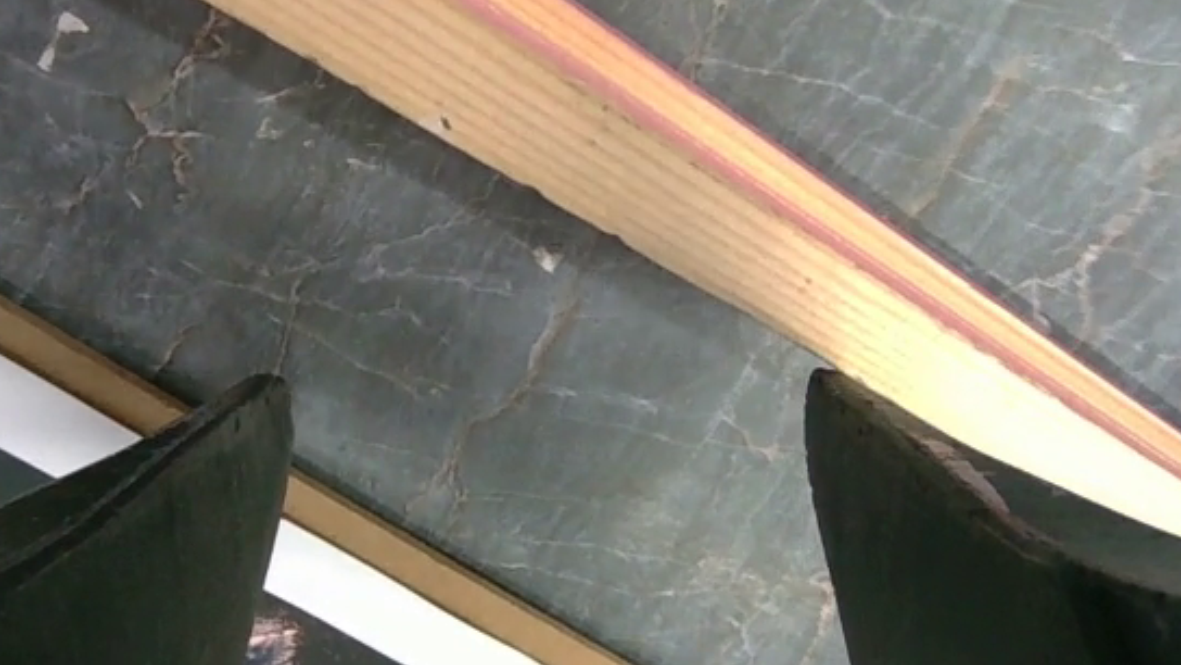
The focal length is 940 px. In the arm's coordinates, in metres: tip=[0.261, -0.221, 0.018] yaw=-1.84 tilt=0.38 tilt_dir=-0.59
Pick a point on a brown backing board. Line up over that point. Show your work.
Brown backing board: pixel (454, 594)
Spot straight below the gripper: (535, 353)
Offset right in the image ~ -0.017 m
Offset up in the image ~ -0.055 m
Image right, in the arm's axes = (cos(yaw), sin(yaw)) = (cos(-1.84), sin(-1.84)) = (-0.266, -0.964)
Image up, in the arm's axes = (-sin(yaw), cos(yaw)) = (0.964, -0.266)
Move = offset right * image right + offset up * image up = -0.017 * (-0.266, -0.964) + (-0.055) * (0.964, -0.266) = (-0.048, 0.031) m
New position = tip + move = (0.261, -0.221) + (-0.048, 0.031) = (0.213, -0.190) m
Length of the move = sqrt((-0.048)**2 + 0.031**2) = 0.057 m
Already lined up (within 0.02 m)? 0.057 >= 0.02, so no
